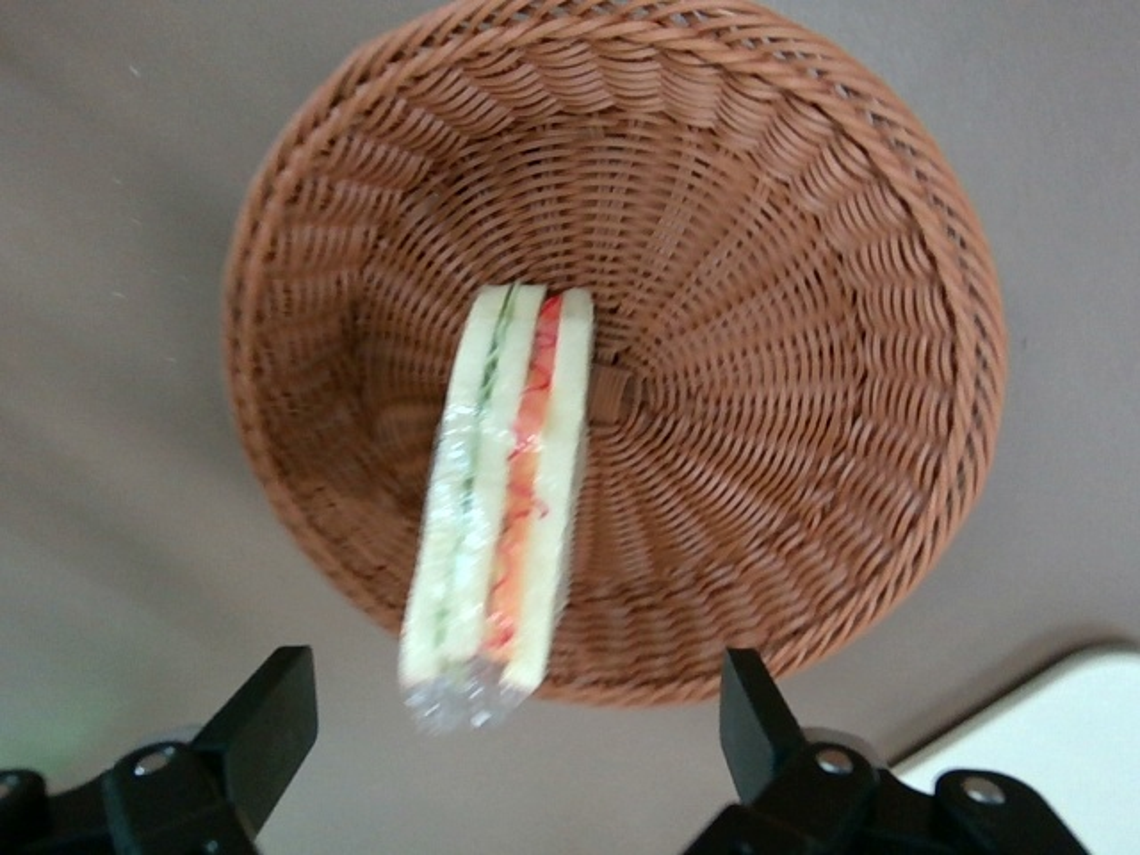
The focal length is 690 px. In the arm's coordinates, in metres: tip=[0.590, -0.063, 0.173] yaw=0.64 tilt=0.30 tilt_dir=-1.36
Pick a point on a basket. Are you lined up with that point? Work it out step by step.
Basket: pixel (786, 339)
Where the gripper would land: (572, 472)
Gap right in the image ≈ 0.081 m
Gap up in the image ≈ 0.033 m
Image right, in the arm's axes = (cos(yaw), sin(yaw)) = (cos(0.64), sin(0.64)) = (0.802, 0.597)
Image up, in the arm's axes = (-sin(yaw), cos(yaw)) = (-0.597, 0.802)
Move = gap right * image right + gap up * image up = 0.081 * (0.802, 0.597) + 0.033 * (-0.597, 0.802) = (0.045, 0.075) m
Target = tip + move = (0.590, -0.063) + (0.045, 0.075) = (0.635, 0.012) m
Distance to move = sqrt(0.045^2 + 0.075^2) = 0.087 m
Lined up (within 0.02 m)? 0.087 >= 0.02, so no
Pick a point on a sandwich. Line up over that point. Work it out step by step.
Sandwich: pixel (504, 508)
Where the gripper would land: (572, 472)
Gap right in the image ≈ -0.022 m
Gap up in the image ≈ -0.009 m
Image right, in the arm's axes = (cos(yaw), sin(yaw)) = (cos(0.64), sin(0.64)) = (0.802, 0.597)
Image up, in the arm's axes = (-sin(yaw), cos(yaw)) = (-0.597, 0.802)
Move = gap right * image right + gap up * image up = -0.022 * (0.802, 0.597) + (-0.009) * (-0.597, 0.802) = (-0.012, -0.020) m
Target = tip + move = (0.590, -0.063) + (-0.012, -0.020) = (0.578, -0.083) m
Distance to move = sqrt((-0.012)^2 + (-0.020)^2) = 0.023 m
Lined up before the move (within 0.02 m)? 0.023 >= 0.02, so no
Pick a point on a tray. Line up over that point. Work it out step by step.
Tray: pixel (1058, 749)
Where the gripper would land: (572, 472)
Gap right in the image ≈ 0.253 m
Gap up in the image ≈ -0.194 m
Image right, in the arm's axes = (cos(yaw), sin(yaw)) = (cos(0.64), sin(0.64)) = (0.802, 0.597)
Image up, in the arm's axes = (-sin(yaw), cos(yaw)) = (-0.597, 0.802)
Move = gap right * image right + gap up * image up = 0.253 * (0.802, 0.597) + (-0.194) * (-0.597, 0.802) = (0.319, -0.005) m
Target = tip + move = (0.590, -0.063) + (0.319, -0.005) = (0.909, -0.068) m
Distance to move = sqrt(0.319^2 + (-0.005)^2) = 0.319 m
Lined up before the move (within 0.02 m)? 0.319 >= 0.02, so no
